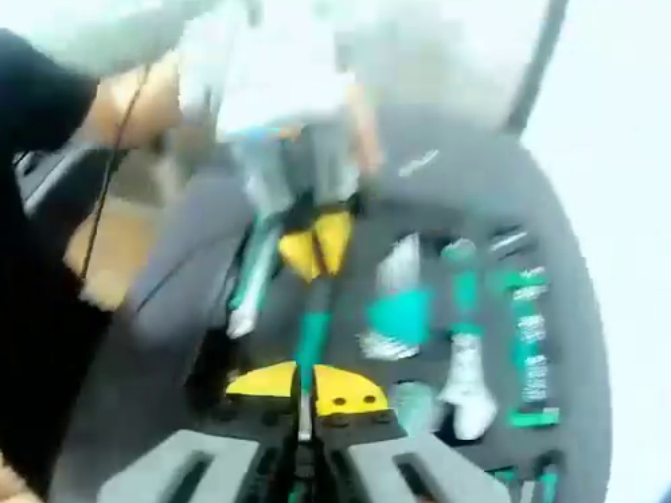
[request] What's the distance from my viewpoint to point (238, 261)? (Unit: mm) Roughly is fine. Say it as you would aloud.
[reply] Two hundred fifty-eight millimetres
[request] What's the distance from my viewpoint to point (125, 425)? (Unit: mm) Roughly is fine. Say it as you would aloud.
[reply] One hundred forty-six millimetres
[request] What's the distance from my viewpoint to point (416, 328)? (Unit: mm) Roughly is fine. Say it as you would aloud.
[reply] Two hundred forty-three millimetres
[request] What's the distance from my viewpoint to point (443, 180)? (Unit: mm) Roughly is fine. Say it as you would aloud.
[reply] Four hundred twenty-six millimetres
[request] What's the distance from my viewpoint to point (464, 258)? (Unit: mm) Roughly is fine. Say it as you would aloud.
[reply] Two hundred ninety-seven millimetres
[request] What's the distance from my viewpoint to point (374, 141)? (Unit: mm) Roughly is fine. Say it as you would aloud.
[reply] Two hundred three millimetres
[request] Please report the distance between the lens and point (398, 176). (Unit: mm) Roughly is fine. Say it as you would aloud.
[reply] Four hundred ten millimetres
[request] How far is point (443, 180) away from point (464, 258)? (Unit: mm) Roughly is fine. Say it as you would aloud.
[reply] One hundred eighty millimetres
